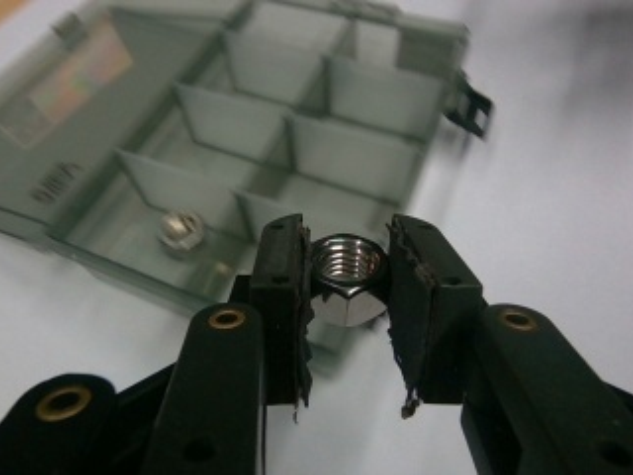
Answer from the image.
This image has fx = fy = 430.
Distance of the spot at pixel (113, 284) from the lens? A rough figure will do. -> around 20 cm
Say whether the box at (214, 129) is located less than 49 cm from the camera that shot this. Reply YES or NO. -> YES
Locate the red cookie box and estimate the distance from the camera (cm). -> not found
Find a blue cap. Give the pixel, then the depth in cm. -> blue cap not visible
